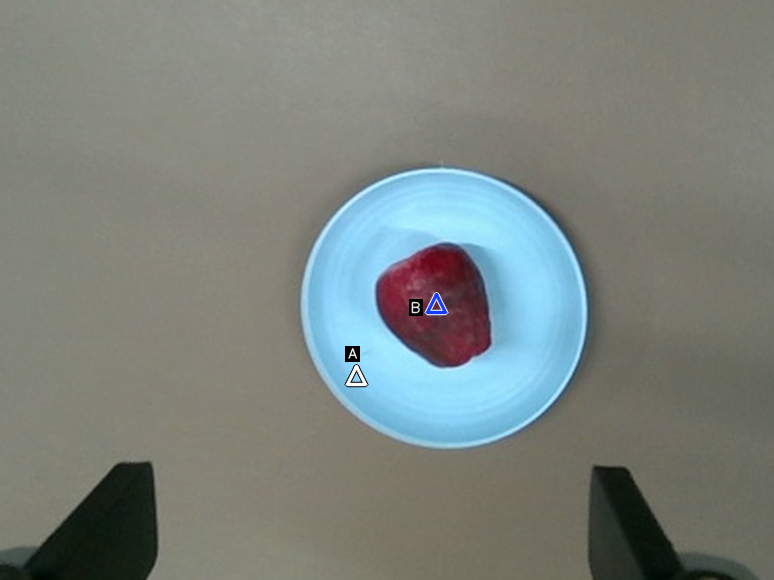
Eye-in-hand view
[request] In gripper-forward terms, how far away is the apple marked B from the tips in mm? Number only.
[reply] 301
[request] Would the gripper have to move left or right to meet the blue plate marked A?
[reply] left
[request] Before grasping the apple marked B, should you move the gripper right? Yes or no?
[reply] Yes.
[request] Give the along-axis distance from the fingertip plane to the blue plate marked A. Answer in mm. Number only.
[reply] 371
